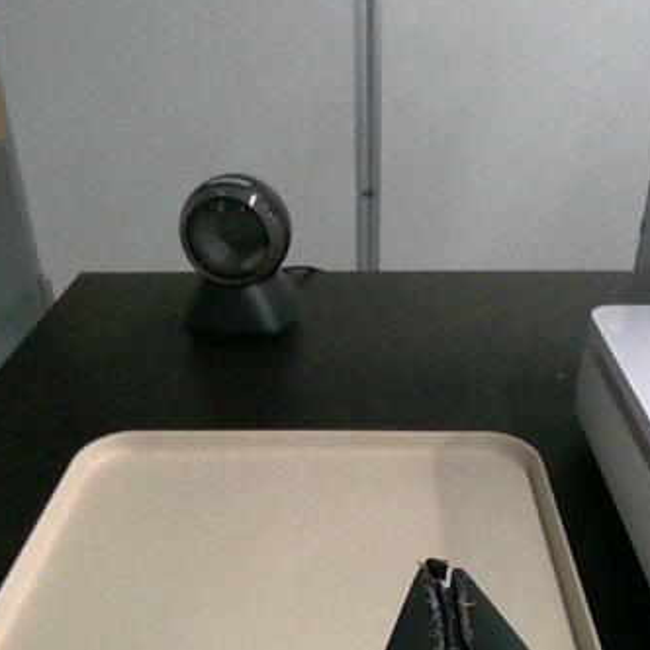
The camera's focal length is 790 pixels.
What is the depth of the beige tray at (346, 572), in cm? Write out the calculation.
Physical span ≈ 30.5 cm
Opposite edges: (11, 570), (577, 574)
Span in pixels = √((577 − 11)² + (574 − 570)²) = 566 px
Depth = focal length × physical span ÷ span in pixels = 790 × 30.5 ÷ 566 = 42.6 cm
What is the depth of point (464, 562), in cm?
44.3
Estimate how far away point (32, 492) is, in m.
0.51
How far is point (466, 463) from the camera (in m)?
0.52
